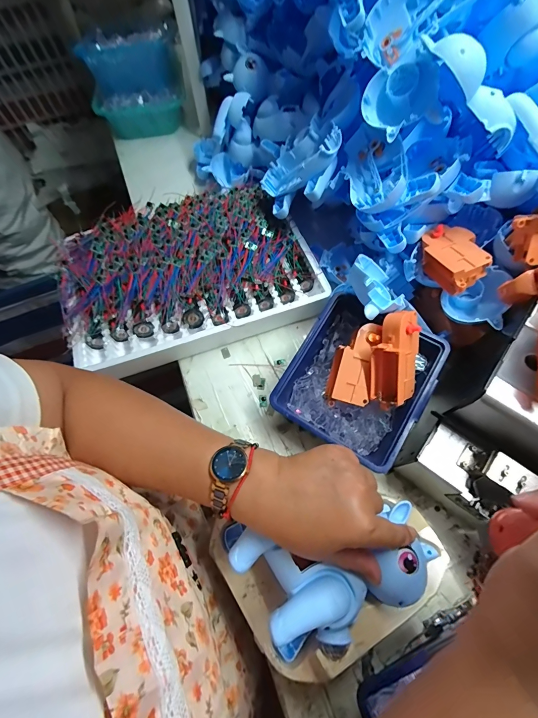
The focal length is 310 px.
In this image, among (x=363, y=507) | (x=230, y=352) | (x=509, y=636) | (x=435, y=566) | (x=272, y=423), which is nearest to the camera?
(x=509, y=636)

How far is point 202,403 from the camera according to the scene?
1.333ft

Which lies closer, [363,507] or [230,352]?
[363,507]

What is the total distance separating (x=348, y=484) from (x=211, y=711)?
158 millimetres

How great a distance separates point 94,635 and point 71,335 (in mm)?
346

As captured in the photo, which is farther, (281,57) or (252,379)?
(281,57)

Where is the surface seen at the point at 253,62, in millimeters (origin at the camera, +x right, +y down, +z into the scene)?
(-24, -460, 486)

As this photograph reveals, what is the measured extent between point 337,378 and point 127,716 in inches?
10.99

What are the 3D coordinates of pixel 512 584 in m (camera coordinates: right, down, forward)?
(0.114, 0.106, 0.146)

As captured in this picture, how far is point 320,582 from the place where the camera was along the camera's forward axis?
251 millimetres

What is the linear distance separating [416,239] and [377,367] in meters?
0.168

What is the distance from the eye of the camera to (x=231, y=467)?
243 millimetres

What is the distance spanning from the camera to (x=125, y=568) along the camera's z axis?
0.193 m

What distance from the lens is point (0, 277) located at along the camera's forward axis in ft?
3.257

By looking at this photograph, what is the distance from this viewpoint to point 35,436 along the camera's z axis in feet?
0.741

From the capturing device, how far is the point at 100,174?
953 mm

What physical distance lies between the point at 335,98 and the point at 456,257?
290mm

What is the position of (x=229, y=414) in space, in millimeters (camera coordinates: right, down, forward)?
(-50, 71, 398)

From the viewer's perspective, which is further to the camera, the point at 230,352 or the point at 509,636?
the point at 230,352

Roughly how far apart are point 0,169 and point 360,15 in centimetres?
93.8

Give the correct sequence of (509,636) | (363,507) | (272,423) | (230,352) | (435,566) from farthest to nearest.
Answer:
1. (230,352)
2. (272,423)
3. (435,566)
4. (363,507)
5. (509,636)

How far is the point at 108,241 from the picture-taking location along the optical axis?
44.8cm

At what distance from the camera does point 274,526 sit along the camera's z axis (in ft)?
0.757
